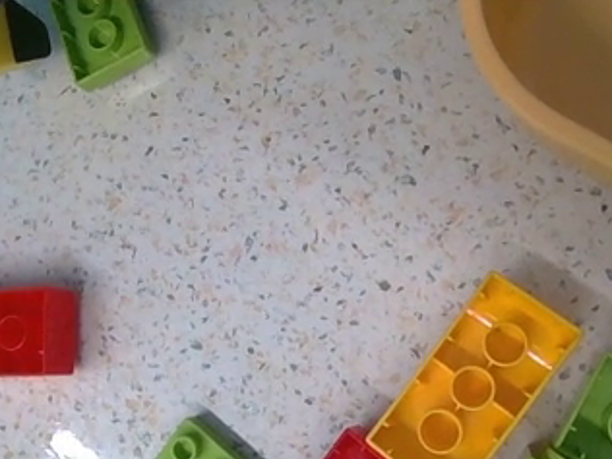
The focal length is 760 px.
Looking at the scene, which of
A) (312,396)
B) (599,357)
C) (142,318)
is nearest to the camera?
(599,357)

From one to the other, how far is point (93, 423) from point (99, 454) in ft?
0.04

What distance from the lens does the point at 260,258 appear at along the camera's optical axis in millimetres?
270

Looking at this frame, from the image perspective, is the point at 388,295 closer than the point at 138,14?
Yes

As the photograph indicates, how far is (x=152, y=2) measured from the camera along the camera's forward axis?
0.30 metres

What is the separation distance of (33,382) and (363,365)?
0.419 ft

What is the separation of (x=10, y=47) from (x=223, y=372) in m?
0.14

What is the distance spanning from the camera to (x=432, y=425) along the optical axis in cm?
22.5

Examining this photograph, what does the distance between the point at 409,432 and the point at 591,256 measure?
0.08 meters

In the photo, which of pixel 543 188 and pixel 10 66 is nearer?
pixel 543 188

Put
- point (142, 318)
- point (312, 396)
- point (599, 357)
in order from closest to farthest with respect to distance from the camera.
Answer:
point (599, 357) < point (312, 396) < point (142, 318)

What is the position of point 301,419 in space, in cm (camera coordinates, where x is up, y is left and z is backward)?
(-6.4, 0.2, -25.6)

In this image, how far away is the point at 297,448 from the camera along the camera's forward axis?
0.26 m

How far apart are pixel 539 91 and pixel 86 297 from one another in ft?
0.58

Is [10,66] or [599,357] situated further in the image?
[10,66]

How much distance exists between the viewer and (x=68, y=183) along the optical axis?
296 mm

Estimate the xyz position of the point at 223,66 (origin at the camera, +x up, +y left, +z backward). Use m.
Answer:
(0.061, 0.031, -0.287)

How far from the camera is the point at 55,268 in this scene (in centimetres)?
29.1

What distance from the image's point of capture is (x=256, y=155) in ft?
0.91

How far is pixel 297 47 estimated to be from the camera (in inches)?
11.04

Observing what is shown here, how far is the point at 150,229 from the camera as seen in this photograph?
0.928 feet

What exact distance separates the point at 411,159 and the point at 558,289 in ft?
0.21

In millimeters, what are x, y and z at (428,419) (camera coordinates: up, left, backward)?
(-56, -36, -226)
